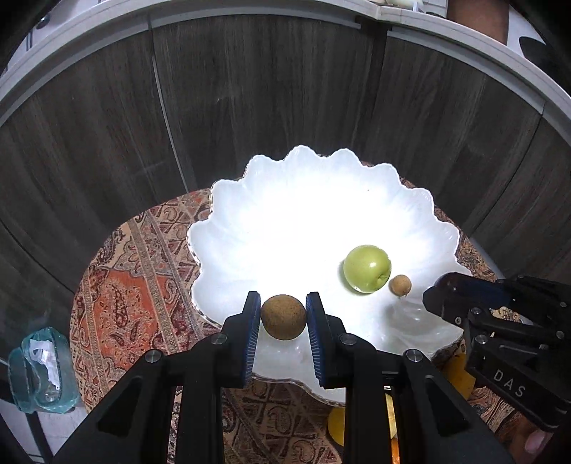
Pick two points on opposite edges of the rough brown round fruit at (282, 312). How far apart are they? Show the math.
Physical size ≈ 2.6 cm
Opposite edges: (277, 294), (290, 340)
Apparent size = √((290 − 277)² + (340 − 294)²) = 48 px
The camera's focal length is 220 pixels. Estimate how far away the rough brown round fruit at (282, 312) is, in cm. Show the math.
Distance = focal length × physical size ÷ apparent size = 220 × 2.6 ÷ 48 = 11.9 cm
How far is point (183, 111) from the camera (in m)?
0.275
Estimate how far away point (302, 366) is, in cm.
14.8
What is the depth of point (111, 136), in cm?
22.7
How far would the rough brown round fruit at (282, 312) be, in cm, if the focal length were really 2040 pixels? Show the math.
Distance = focal length × physical size ÷ apparent size = 2040 × 2.6 ÷ 48 = 110.5 cm
